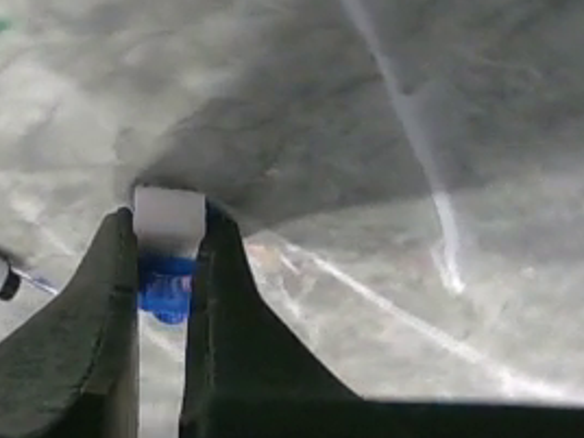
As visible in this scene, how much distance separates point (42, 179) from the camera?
148 millimetres

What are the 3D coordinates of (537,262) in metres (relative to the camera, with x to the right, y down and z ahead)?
(0.037, 0.006, 0.137)

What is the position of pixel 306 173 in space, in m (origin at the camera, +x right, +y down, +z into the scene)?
(0.002, -0.007, 0.127)

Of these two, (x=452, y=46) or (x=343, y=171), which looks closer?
(x=452, y=46)

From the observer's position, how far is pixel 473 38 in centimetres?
9.3

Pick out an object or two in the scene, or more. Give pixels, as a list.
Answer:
- small blue pen cap (166,293)

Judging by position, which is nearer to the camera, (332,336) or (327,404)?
(327,404)

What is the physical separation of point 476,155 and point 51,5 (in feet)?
0.189

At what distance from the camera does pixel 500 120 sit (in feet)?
0.347

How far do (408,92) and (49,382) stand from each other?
5.4 centimetres

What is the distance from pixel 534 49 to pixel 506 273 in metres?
0.057

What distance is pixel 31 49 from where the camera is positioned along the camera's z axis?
0.365 ft

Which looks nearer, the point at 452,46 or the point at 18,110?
the point at 452,46

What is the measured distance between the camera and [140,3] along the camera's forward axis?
9.8 centimetres

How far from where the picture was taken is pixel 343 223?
5.44 inches

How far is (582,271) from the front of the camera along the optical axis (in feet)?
0.447

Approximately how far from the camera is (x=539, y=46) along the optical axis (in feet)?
0.303

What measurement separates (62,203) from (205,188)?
33 millimetres
